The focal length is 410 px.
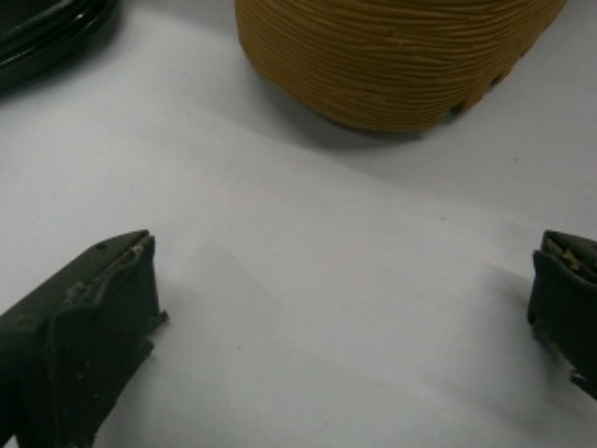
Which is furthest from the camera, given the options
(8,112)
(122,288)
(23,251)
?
(8,112)

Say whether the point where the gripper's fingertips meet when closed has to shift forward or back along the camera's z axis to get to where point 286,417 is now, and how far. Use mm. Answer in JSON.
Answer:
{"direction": "back", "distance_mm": 23}

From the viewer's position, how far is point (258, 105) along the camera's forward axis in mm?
131

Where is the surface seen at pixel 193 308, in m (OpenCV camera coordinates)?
(-0.026, 0.021, 0.101)

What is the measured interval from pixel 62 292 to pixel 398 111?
8.6 cm

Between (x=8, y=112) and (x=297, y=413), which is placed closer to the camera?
(x=297, y=413)

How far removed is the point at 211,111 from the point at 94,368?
8.9 cm

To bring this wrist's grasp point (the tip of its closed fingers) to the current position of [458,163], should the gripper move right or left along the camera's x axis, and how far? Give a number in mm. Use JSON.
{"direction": "right", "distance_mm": 36}

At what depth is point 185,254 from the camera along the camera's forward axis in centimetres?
10.7

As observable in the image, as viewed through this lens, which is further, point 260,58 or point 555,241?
point 260,58

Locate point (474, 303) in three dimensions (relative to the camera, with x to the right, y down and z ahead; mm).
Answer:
(44, 20, 100)

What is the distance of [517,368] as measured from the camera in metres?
0.093

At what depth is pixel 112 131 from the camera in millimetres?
126

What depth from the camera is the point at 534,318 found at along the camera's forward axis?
9.6 cm

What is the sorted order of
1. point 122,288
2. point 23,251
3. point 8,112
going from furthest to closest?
point 8,112
point 23,251
point 122,288

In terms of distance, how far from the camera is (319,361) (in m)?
0.094

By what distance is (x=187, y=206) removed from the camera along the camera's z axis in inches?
4.49

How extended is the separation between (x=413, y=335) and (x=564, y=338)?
0.032 metres

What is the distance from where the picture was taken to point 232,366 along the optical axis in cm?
9.4

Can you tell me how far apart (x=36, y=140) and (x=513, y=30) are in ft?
0.450

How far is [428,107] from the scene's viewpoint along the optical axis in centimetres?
10.7

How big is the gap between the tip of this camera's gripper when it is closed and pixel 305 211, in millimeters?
14

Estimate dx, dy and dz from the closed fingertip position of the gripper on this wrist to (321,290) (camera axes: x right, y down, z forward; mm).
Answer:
(-5, 10, -10)

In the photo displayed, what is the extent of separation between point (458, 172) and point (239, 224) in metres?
0.065

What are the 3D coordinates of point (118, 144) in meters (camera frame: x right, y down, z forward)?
(-0.055, -0.024, 0.124)

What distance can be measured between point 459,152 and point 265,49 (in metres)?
0.064

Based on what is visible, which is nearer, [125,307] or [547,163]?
[125,307]
